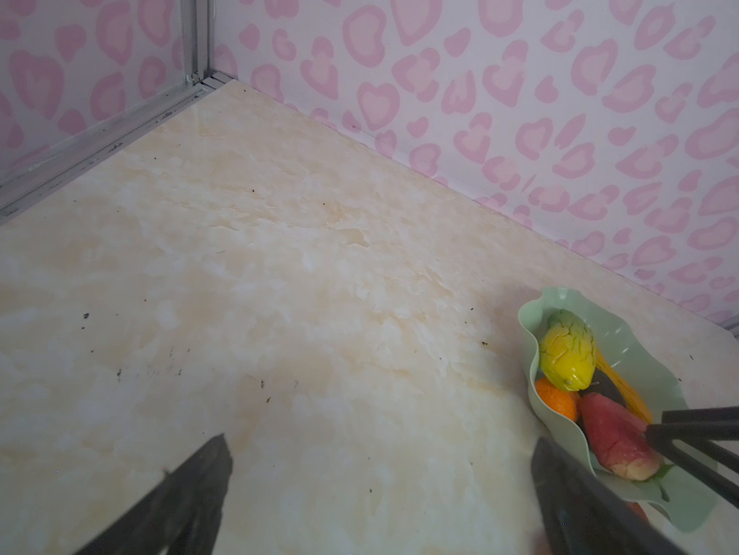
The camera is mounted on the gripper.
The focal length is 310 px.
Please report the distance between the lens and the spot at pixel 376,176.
49.3 cm

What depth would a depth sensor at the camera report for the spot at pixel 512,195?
58.8 cm

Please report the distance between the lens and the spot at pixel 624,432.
26.6 cm

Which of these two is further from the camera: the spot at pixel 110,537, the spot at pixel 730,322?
The spot at pixel 730,322

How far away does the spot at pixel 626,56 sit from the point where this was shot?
42.5 cm

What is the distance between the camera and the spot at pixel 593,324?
38.9 cm

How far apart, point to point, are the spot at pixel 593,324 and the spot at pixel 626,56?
35.7 cm

